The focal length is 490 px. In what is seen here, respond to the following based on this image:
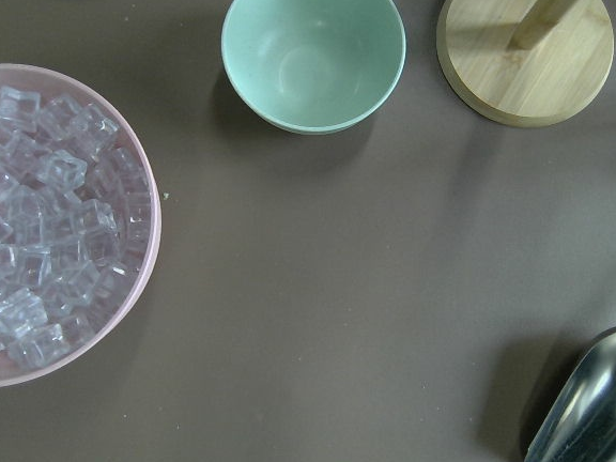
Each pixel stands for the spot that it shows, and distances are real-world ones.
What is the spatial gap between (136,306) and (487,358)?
0.918 ft

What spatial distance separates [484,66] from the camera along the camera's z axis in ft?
1.341

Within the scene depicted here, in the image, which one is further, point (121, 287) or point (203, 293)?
point (203, 293)

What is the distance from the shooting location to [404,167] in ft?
1.339

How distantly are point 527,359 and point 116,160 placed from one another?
341 millimetres

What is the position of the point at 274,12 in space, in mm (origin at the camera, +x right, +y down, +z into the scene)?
(-26, -172, 390)

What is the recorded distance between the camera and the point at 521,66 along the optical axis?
0.409 metres

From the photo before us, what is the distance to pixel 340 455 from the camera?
37.8 centimetres

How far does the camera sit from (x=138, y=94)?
0.414 metres

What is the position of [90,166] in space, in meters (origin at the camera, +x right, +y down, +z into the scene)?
(-0.151, -0.045, 0.346)

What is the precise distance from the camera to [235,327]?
38.9cm

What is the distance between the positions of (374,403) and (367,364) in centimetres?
3.1

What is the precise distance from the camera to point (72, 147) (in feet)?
1.129

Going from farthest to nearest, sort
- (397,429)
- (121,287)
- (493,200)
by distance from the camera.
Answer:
(493,200), (397,429), (121,287)

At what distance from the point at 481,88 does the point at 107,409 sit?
0.392 metres

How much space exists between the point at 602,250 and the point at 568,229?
0.108ft

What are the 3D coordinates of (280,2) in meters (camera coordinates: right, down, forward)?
(-0.021, -0.178, 0.386)

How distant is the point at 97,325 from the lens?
31.3cm

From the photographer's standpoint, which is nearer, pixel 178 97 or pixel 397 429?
pixel 397 429

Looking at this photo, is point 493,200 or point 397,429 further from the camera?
point 493,200

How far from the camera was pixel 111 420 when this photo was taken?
379 millimetres

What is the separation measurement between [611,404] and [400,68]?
296 millimetres

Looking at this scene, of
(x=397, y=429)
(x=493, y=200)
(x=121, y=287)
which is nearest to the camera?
(x=121, y=287)
